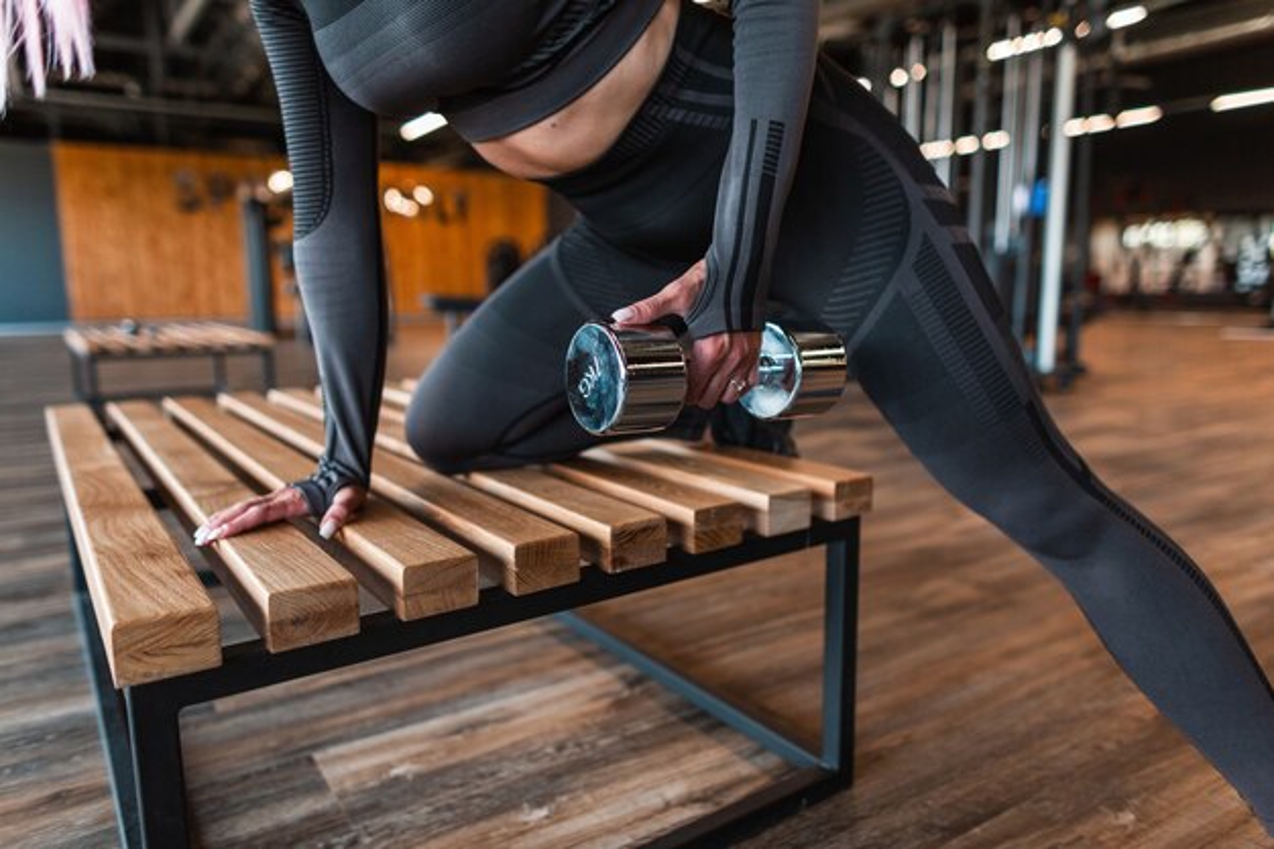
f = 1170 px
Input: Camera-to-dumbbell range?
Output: Approximately 1.04 meters.
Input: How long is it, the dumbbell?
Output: Approximately 0.26 meters.
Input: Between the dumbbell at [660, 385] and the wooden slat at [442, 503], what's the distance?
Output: Approximately 0.37 meters.
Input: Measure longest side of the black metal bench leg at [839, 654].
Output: Approximately 0.32 meters.
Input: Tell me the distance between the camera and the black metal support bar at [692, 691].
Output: Approximately 1.65 meters.
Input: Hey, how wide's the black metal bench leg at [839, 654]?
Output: Approximately 0.04 meters.
